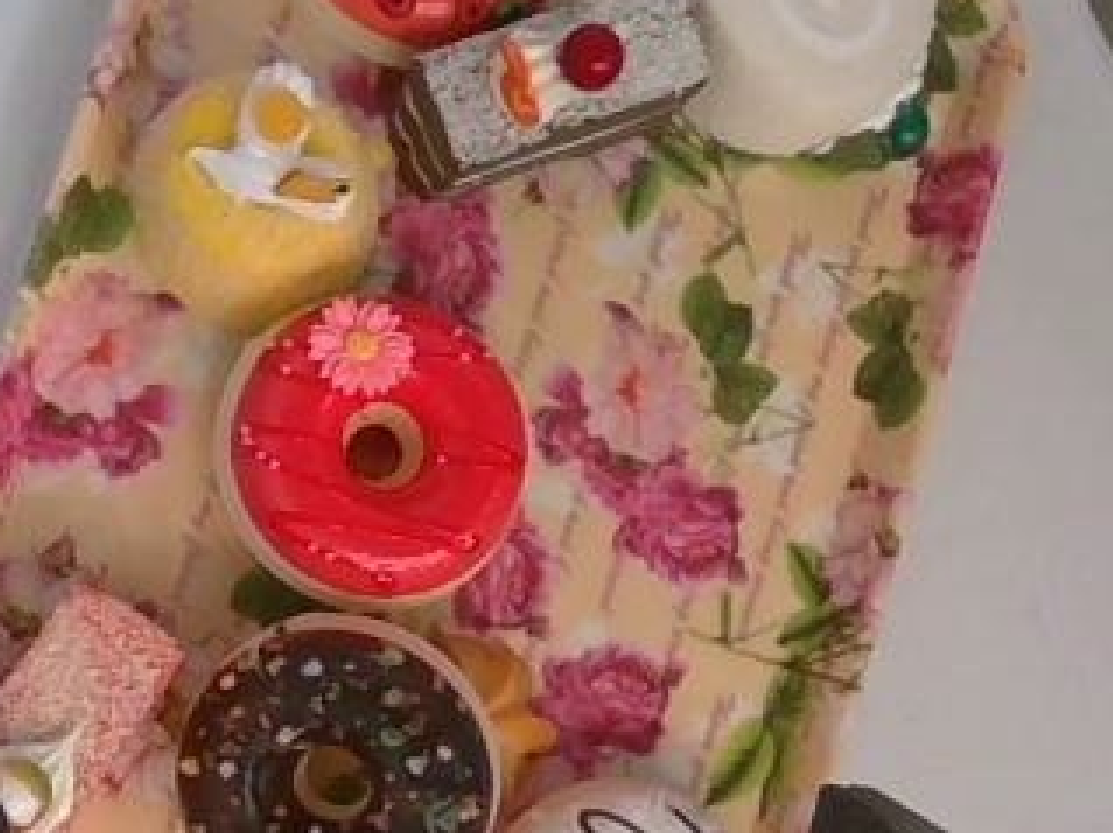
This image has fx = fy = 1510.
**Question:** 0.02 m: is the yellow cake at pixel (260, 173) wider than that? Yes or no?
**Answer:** yes

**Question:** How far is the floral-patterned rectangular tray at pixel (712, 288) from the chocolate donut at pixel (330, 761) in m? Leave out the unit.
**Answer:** 0.151

